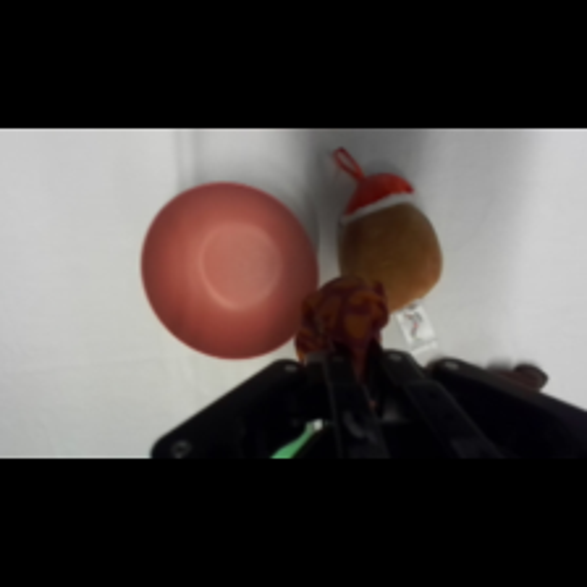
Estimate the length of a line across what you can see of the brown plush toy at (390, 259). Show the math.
Actual size ≈ 13.2 cm
Endpoints: (388, 175), (392, 314)
Size in the image = √((392 - 388)² + (314 - 175)²) = 139 px
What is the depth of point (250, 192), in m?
0.293
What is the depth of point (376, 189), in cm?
29.2
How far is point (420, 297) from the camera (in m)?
0.296
